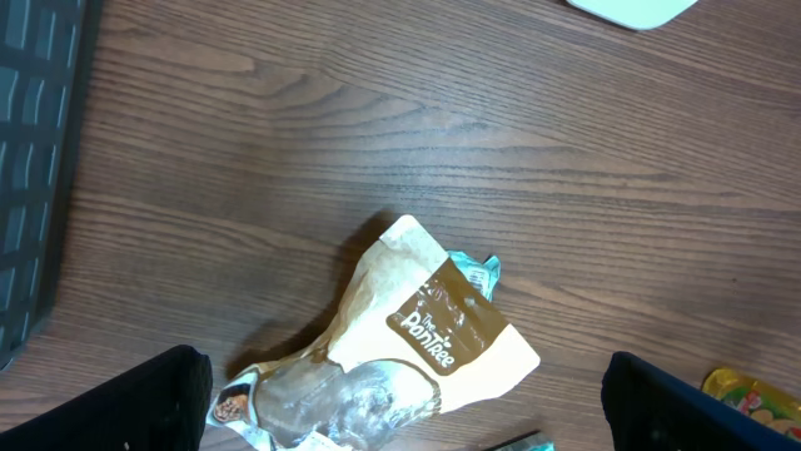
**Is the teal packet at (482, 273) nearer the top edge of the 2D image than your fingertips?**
Yes.

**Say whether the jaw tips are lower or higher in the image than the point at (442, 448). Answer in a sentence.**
In the image, the jaw tips appear higher than the point at (442, 448).

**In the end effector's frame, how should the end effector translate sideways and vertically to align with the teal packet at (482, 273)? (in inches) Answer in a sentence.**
You'd move 2.6 in to the right and 4.2 in down.

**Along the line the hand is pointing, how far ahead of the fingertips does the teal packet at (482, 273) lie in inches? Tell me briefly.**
8.3 in along the approach axis.

